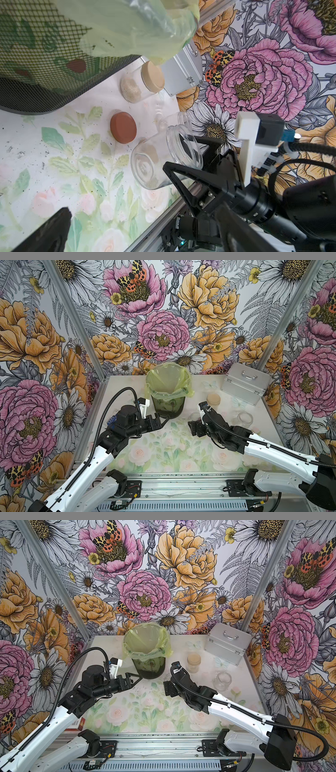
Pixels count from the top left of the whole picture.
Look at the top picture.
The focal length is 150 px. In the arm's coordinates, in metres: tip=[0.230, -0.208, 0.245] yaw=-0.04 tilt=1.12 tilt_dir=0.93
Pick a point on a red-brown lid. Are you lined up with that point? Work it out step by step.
Red-brown lid: pixel (123, 128)
Where the gripper would land if lowered vertically: (31, 202)
Gap right in the image: about 0.166 m
Gap up in the image: about 0.166 m
Image right, in the arm's axes = (cos(yaw), sin(yaw)) = (cos(-0.04), sin(-0.04)) = (0.999, -0.040)
Image up, in the arm's axes = (-sin(yaw), cos(yaw)) = (0.040, 0.999)
Move = gap right * image right + gap up * image up = 0.166 * (0.999, -0.040) + 0.166 * (0.040, 0.999) = (0.172, 0.159) m
Goal = tip + move = (0.230, -0.208) + (0.172, 0.159) = (0.402, -0.049) m
Distance to move = sqrt(0.172^2 + 0.159^2) = 0.234 m
Lined up (within 0.02 m)? 0.234 >= 0.02, so no
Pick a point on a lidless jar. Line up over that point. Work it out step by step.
Lidless jar: pixel (152, 164)
Where the gripper would land if lowered vertically: (31, 202)
Gap right in the image: about 0.122 m
Gap up in the image: about 0.056 m
Image right, in the arm's axes = (cos(yaw), sin(yaw)) = (cos(-0.04), sin(-0.04)) = (0.999, -0.040)
Image up, in the arm's axes = (-sin(yaw), cos(yaw)) = (0.040, 0.999)
Move = gap right * image right + gap up * image up = 0.122 * (0.999, -0.040) + 0.056 * (0.040, 0.999) = (0.124, 0.051) m
Goal = tip + move = (0.230, -0.208) + (0.124, 0.051) = (0.354, -0.157) m
Distance to move = sqrt(0.124^2 + 0.051^2) = 0.134 m
Lined up to begin with (within 0.02 m)? 0.134 >= 0.02, so no
